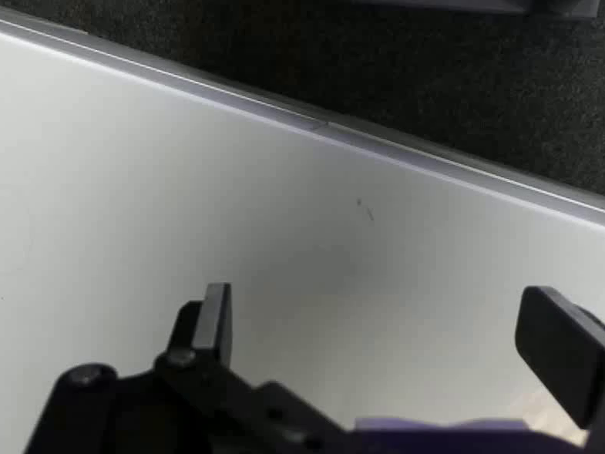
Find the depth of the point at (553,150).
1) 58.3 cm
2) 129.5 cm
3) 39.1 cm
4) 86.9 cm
2
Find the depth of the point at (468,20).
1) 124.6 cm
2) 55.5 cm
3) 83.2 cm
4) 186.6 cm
1
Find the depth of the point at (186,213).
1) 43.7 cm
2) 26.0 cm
1
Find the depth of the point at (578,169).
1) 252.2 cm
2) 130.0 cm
2
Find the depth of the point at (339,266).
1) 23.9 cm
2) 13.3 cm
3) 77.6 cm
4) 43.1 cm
4
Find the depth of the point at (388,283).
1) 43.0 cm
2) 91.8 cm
1
